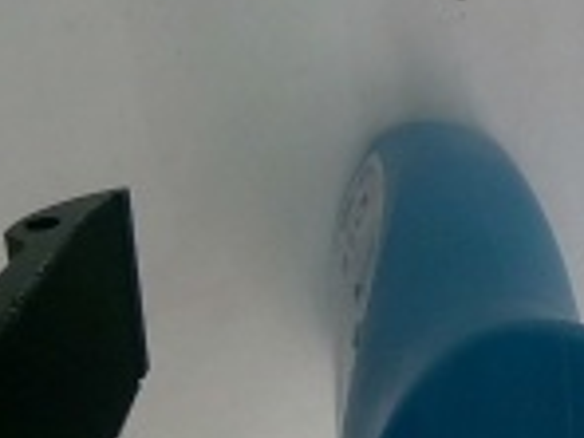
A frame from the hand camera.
1. Report the point-to-point distance between point (368, 175) and the blue bottle near (479, 436). Use millimeters.
138 millimetres
2. At what distance from the camera does the blue bottle near (479, 436) appear in millimeters?
106 millimetres
3. What's the distance to point (293, 80) from the camera position in millimeters?
250 millimetres
4. What's the depth of point (475, 37) in this frame in millimeters?
243 millimetres
